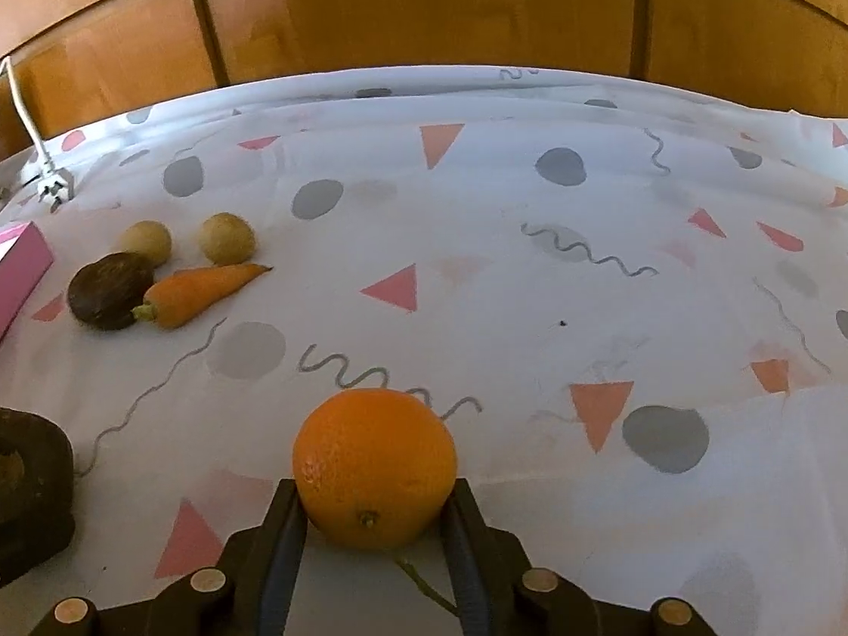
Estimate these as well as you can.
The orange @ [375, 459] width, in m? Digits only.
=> 0.039
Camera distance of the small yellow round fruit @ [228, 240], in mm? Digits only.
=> 206
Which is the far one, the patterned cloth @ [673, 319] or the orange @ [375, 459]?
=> patterned cloth
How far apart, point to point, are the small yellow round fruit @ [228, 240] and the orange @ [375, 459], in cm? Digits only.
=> 14.7
